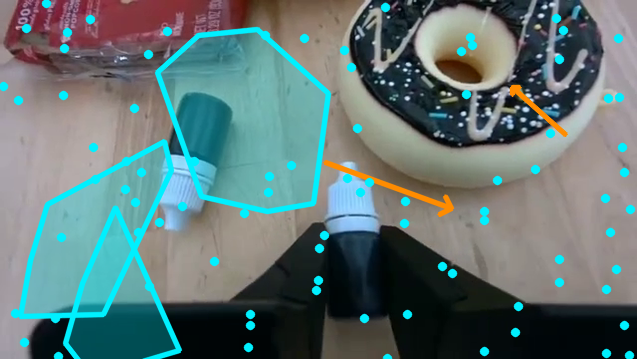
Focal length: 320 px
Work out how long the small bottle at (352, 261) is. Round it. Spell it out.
Two inches

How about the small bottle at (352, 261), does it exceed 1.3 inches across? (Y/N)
N

